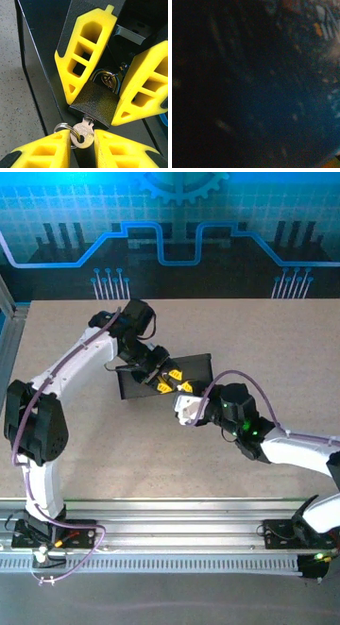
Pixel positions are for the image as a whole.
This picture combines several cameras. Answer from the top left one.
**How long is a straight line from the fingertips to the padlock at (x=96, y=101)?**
Around 2.5 cm

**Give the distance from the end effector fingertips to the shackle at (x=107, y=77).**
Around 4.9 cm

